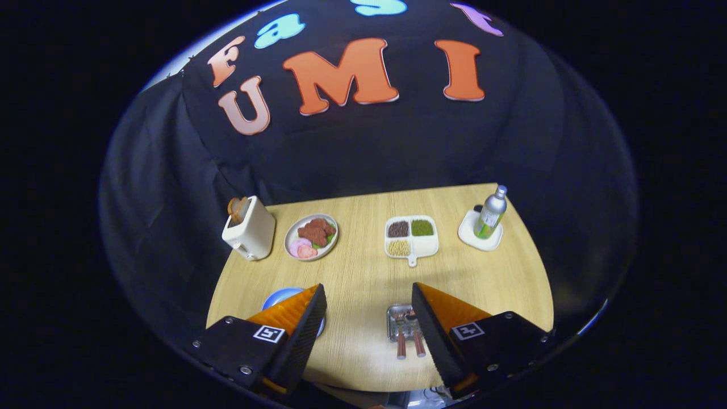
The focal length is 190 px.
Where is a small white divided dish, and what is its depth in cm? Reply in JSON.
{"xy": [422, 243], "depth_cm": 50.6}
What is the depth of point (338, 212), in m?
0.701
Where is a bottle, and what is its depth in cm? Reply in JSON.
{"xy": [496, 205], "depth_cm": 36.6}
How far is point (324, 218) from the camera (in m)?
0.655
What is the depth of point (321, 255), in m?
0.534
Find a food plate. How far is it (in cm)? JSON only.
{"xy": [293, 242], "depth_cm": 59.8}
